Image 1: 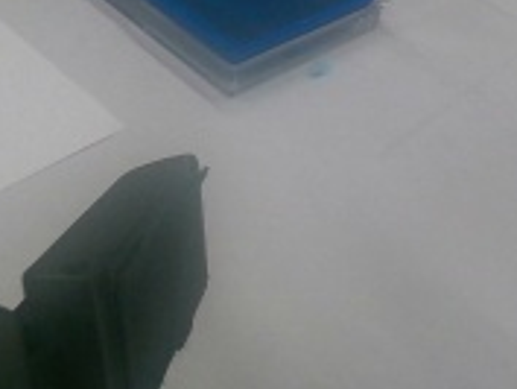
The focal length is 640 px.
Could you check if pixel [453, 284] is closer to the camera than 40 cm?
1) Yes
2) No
1)
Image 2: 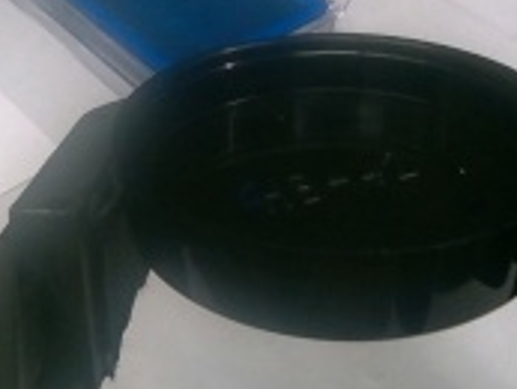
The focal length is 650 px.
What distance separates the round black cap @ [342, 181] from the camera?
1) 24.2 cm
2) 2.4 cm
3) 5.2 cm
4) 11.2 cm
4)
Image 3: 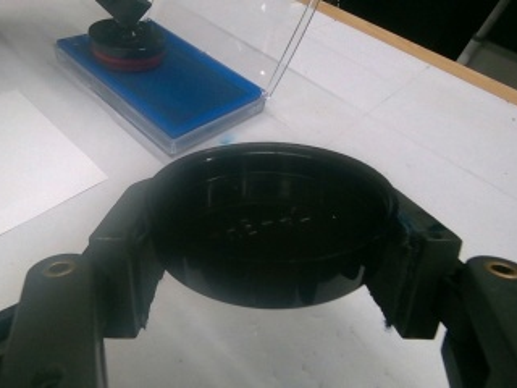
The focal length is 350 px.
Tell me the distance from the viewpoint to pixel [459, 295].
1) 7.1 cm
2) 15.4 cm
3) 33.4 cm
1)
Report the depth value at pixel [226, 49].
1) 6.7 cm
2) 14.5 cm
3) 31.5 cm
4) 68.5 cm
3)
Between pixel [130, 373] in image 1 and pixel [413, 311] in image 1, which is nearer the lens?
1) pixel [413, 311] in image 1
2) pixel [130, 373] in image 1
2)
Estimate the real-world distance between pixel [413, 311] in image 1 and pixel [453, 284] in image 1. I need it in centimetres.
1.7 cm
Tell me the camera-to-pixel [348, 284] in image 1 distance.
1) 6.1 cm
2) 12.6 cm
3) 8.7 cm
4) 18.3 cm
4)
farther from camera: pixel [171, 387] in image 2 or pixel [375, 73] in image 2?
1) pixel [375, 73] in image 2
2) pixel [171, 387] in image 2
2)
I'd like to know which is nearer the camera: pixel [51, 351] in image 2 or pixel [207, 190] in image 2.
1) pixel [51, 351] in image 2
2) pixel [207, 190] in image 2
1)
